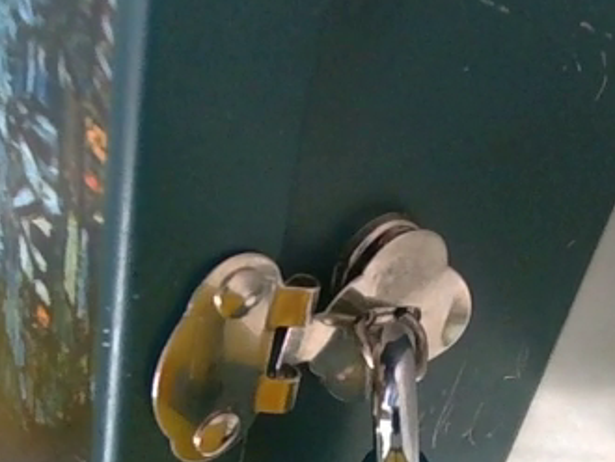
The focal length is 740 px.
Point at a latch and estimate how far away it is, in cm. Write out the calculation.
Pixel: (246, 334)
Endpoints: (153, 385), (450, 266)
Apparent span = √((450 - 153)² + (385 - 266)²) = 320 px
Real span ≈ 3.3 cm
Depth = focal length · real span / apparent span = 740 · 3.3 / 320 = 7.6 cm
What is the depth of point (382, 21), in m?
0.062
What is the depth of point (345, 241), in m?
0.074
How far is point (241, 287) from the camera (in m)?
0.068
